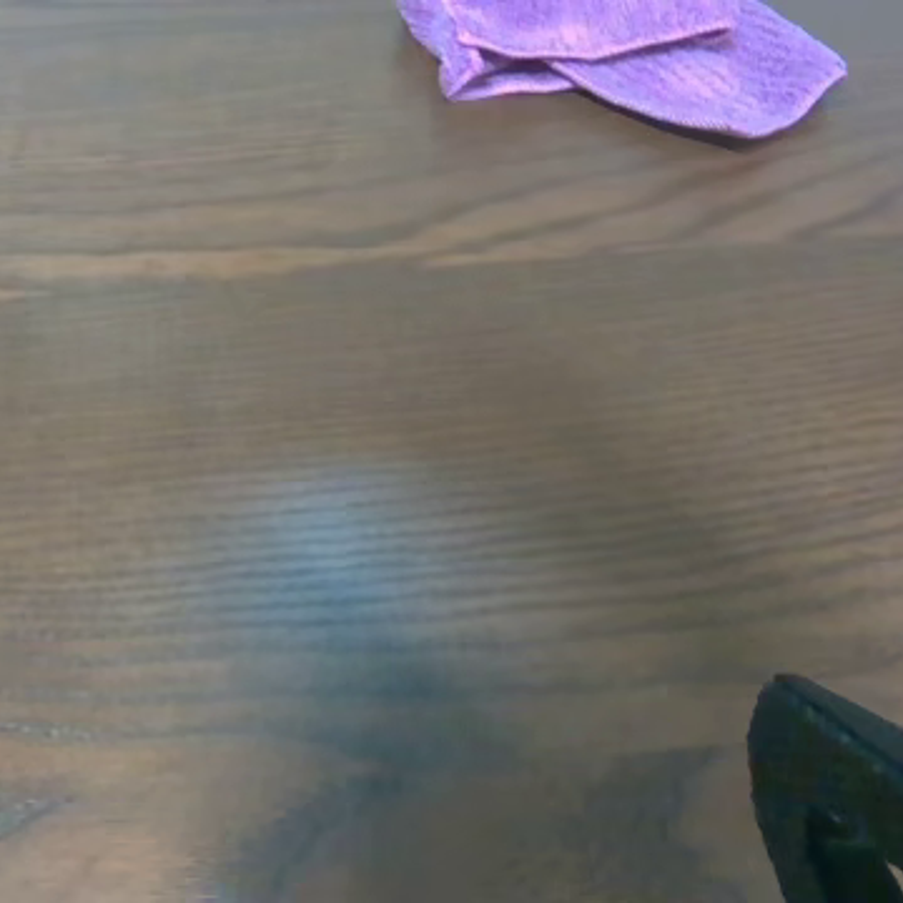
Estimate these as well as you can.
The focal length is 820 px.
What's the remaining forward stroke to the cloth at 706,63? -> approx. 322 mm
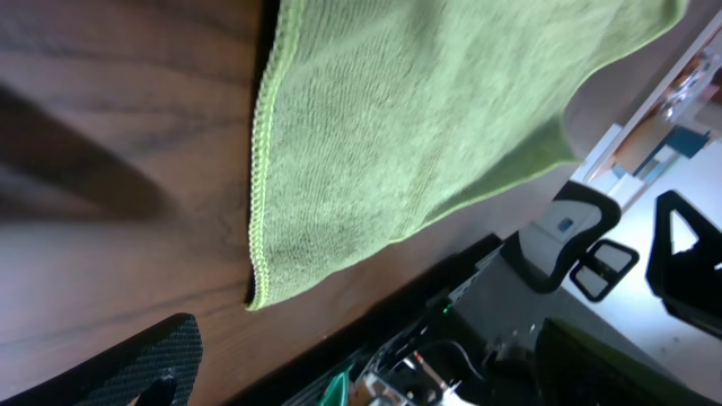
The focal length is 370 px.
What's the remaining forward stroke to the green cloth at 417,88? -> approx. 85 mm
